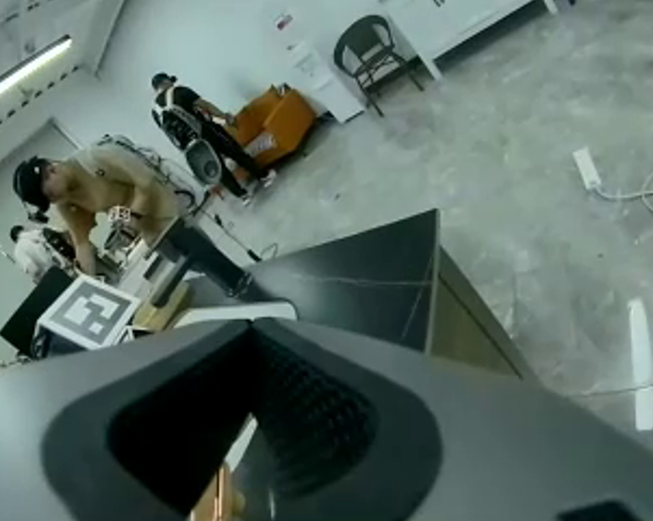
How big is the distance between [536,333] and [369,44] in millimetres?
2503

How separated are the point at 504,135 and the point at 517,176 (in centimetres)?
31.1

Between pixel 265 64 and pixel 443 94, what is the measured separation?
1963 mm

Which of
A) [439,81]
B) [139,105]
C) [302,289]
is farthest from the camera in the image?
[139,105]

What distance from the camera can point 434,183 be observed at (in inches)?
66.31

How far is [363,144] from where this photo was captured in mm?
2467

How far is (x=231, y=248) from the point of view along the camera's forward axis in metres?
2.828

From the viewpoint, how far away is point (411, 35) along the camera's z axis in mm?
2005

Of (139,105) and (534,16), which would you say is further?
(139,105)

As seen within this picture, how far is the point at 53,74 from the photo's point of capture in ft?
9.550

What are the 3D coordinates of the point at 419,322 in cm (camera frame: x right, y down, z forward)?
(9.4, 6.4, 34.6)

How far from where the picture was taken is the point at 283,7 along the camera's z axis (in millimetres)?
2432

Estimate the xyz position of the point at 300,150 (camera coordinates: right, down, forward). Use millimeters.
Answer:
(-256, -1155, 3354)

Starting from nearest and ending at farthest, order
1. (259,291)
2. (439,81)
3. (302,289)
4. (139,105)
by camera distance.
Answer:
1. (302,289)
2. (259,291)
3. (439,81)
4. (139,105)

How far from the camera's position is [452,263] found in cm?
47.3

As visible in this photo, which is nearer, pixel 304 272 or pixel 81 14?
pixel 304 272

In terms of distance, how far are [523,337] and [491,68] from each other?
1.716 metres

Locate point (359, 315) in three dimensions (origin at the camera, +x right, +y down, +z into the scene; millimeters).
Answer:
(39, 65, 406)

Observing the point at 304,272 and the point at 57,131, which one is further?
the point at 57,131

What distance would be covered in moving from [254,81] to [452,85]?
219.1cm

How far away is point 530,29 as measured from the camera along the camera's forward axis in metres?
1.719

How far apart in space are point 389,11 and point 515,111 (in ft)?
3.833

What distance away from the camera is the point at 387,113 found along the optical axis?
248.9cm
